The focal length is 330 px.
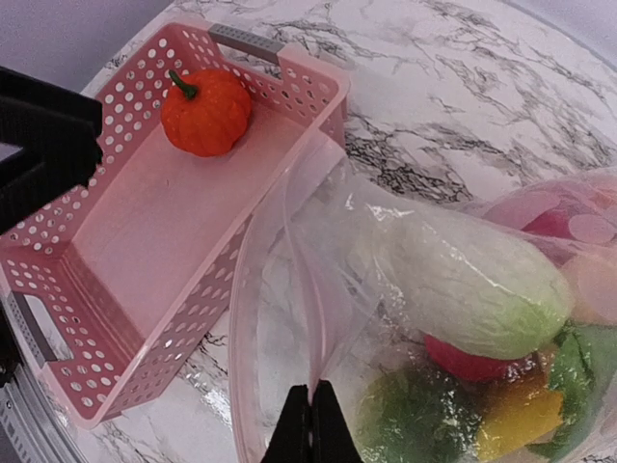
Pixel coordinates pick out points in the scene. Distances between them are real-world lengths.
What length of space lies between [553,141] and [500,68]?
92 mm

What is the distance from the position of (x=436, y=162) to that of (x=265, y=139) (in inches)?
5.84

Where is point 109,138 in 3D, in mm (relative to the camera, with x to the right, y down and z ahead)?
(-189, -89, 282)

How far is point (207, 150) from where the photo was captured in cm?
26.6

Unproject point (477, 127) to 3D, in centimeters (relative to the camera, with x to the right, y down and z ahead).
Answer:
(15.5, -8.9, 25.5)

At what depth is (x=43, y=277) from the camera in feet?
0.853

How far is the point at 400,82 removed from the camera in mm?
283

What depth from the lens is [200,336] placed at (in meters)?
0.235

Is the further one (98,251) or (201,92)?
(98,251)

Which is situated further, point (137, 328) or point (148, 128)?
point (148, 128)

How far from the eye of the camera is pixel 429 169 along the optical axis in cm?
25.3

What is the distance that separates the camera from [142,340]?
0.255m

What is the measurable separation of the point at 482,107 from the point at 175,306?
0.966 ft

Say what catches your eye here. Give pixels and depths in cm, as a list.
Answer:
- pumpkin (205, 112): 24.9 cm

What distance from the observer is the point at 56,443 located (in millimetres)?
240

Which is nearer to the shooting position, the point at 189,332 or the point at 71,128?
the point at 71,128

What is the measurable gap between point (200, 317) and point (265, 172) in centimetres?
13.1

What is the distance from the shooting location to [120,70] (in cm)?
25.2
